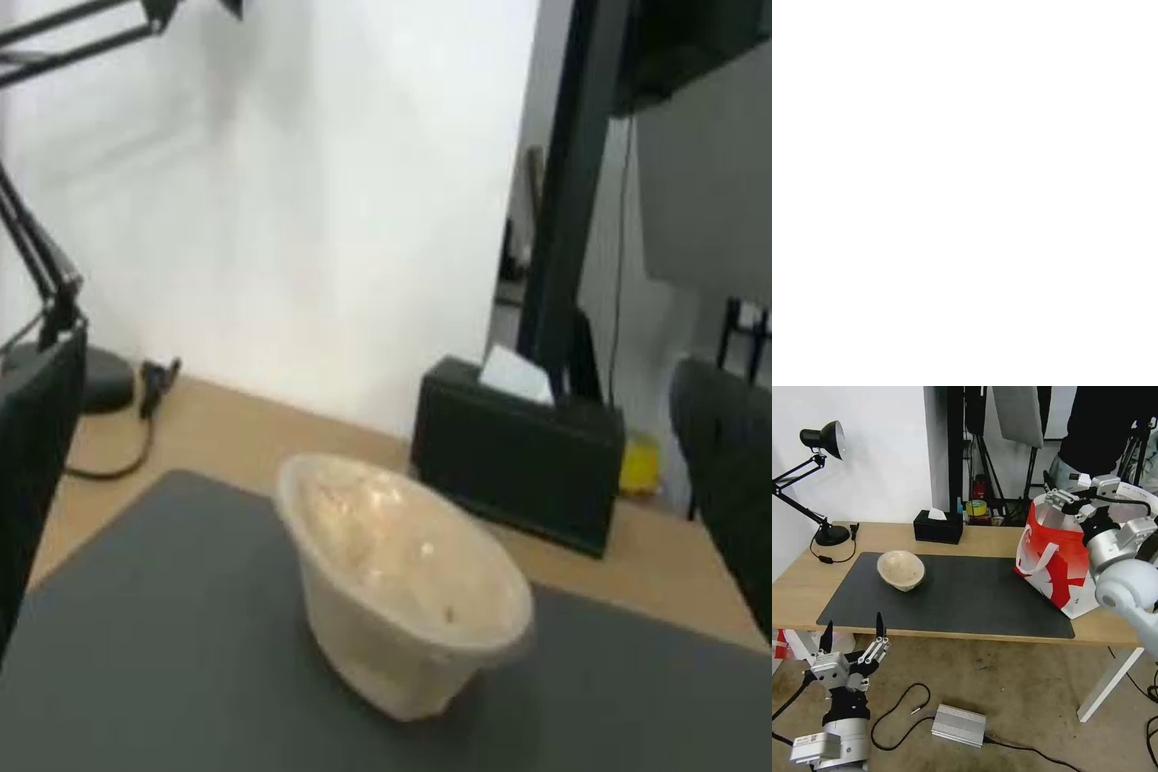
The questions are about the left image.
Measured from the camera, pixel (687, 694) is 56.4 centimeters away.
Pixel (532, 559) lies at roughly 71.1 centimeters from the camera.
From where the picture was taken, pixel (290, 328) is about 96.6 centimeters away.
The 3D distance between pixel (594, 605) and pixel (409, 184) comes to 44.4 centimeters.
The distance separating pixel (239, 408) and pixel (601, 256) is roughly 236.3 centimeters.
